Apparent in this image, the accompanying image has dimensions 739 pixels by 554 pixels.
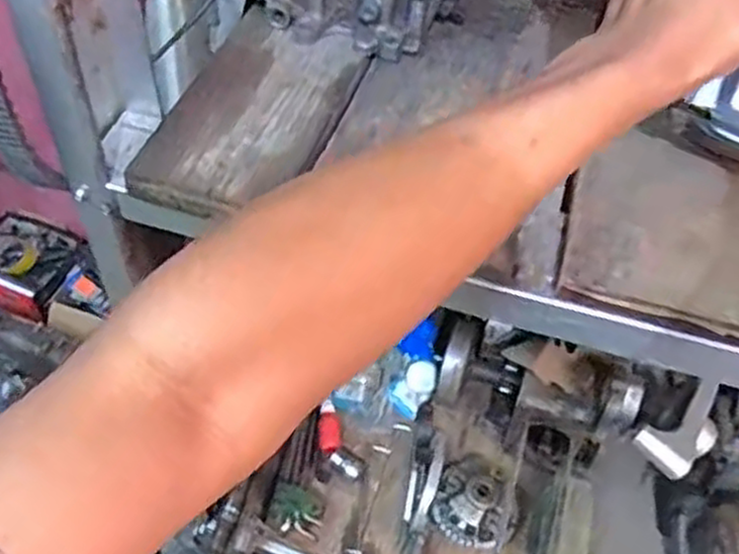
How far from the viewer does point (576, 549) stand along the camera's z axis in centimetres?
89.3

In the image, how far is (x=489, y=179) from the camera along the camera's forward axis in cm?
31.4

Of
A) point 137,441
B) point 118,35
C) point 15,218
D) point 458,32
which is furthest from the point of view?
point 15,218

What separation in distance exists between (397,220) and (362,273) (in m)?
0.025

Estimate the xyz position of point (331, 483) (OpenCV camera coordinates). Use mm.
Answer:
(-50, 254, 954)

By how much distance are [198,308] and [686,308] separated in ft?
0.884

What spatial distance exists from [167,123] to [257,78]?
73 millimetres

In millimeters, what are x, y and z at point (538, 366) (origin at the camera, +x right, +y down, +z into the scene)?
(175, 93, 839)

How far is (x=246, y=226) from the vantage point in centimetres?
28.0

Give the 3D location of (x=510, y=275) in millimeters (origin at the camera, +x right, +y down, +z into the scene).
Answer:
(77, -1, 438)

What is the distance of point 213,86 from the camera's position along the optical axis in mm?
504

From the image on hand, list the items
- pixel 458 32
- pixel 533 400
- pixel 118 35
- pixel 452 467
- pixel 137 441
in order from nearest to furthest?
pixel 137 441 < pixel 118 35 < pixel 458 32 < pixel 533 400 < pixel 452 467

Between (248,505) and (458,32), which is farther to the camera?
(248,505)

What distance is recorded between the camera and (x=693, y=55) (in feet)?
1.150

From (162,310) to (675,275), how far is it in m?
0.292

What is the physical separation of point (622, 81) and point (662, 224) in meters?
0.141

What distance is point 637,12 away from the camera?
362 millimetres

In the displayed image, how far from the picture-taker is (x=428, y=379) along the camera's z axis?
3.183ft

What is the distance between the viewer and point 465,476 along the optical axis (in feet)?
3.095

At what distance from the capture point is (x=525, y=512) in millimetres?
923

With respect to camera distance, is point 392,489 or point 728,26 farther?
point 392,489

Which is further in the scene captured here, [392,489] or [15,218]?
[15,218]

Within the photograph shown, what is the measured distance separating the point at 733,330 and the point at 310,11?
1.092 ft
